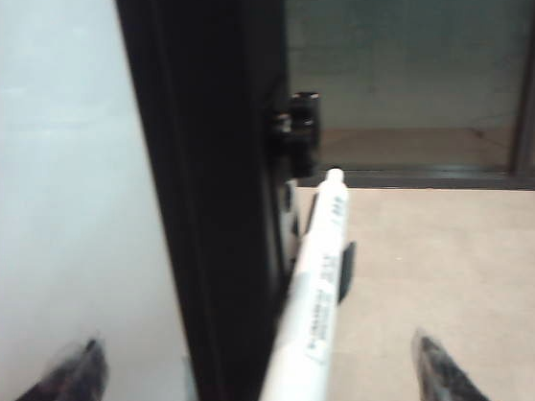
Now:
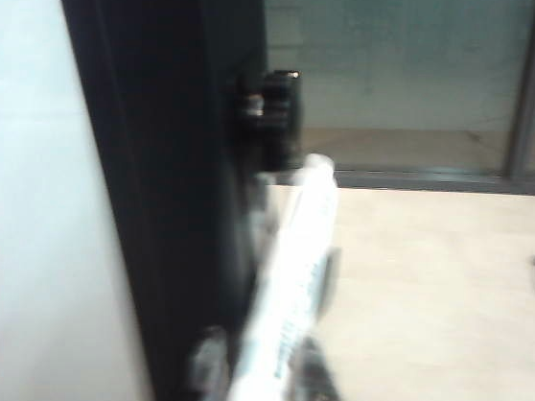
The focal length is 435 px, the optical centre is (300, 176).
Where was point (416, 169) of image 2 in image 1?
[421, 167]
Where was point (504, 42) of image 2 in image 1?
[506, 38]
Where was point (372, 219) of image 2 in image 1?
[378, 217]
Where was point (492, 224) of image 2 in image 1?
[499, 220]
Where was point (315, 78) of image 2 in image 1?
[318, 78]
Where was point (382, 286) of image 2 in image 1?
[390, 284]
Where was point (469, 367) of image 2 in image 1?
[480, 363]
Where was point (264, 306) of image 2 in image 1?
[300, 293]
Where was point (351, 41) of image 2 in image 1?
[353, 41]
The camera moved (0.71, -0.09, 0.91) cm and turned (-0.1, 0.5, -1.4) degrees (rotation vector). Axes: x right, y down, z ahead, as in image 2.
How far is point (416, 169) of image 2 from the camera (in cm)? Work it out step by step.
Same point in image 1: (421, 167)
Lens distortion: small
With the camera's turn undone = (421, 167) rotated by (0.1, -0.5, 1.4) degrees = (417, 169)
Parallax in x = 417 - 416 = 1 px, too small to triangulate
Depth ≈ 187.8 cm
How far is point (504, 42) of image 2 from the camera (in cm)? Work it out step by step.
Same point in image 1: (506, 38)
Lens distortion: small
With the camera's turn undone = (506, 38) rotated by (0.1, -0.5, 1.4) degrees = (505, 43)
Parallax in x = 505 - 504 = 1 px, too small to triangulate
Depth ≈ 160.2 cm
